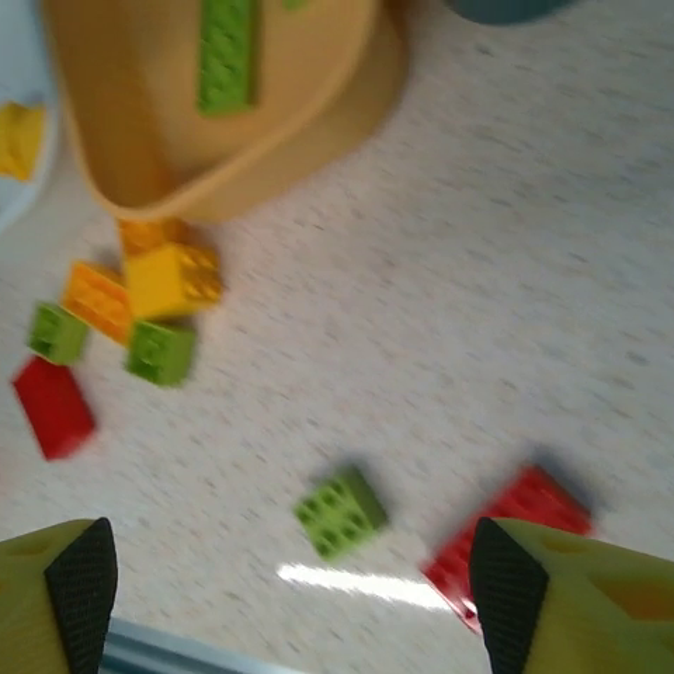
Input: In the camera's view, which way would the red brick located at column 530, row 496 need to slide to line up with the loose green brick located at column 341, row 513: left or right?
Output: left
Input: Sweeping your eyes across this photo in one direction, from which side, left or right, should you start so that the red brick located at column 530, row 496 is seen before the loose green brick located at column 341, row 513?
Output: right
